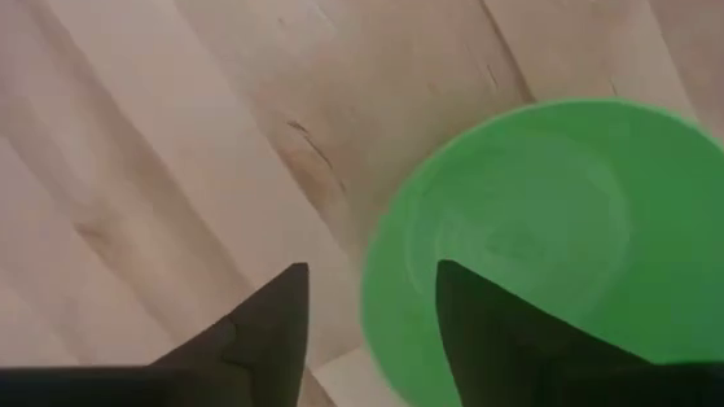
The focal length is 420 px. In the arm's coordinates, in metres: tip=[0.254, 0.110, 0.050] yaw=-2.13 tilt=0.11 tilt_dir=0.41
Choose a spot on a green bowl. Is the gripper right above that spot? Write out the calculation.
Green bowl: pixel (586, 198)
Where the gripper would land: (376, 209)
Error right in the picture ≈ 0.078 m
Error up in the picture ≈ 0.007 m
Picture right, in the arm's axes = (cos(yaw), sin(yaw)) = (cos(-2.13), sin(-2.13)) = (-0.531, -0.848)
Picture up, in the arm's axes = (-sin(yaw), cos(yaw)) = (0.848, -0.531)
Move = error right × picture right + error up × picture up = 0.078 × (-0.531, -0.848) + 0.007 × (0.848, -0.531) = (-0.035, -0.070) m
Target = tip + move = (0.254, 0.110) + (-0.035, -0.070) = (0.219, 0.040) m
Distance to move = √((-0.035)² + (-0.070)²) = 0.078 m
Lined up (within 0.02 m)? 0.078 ≥ 0.02, so no
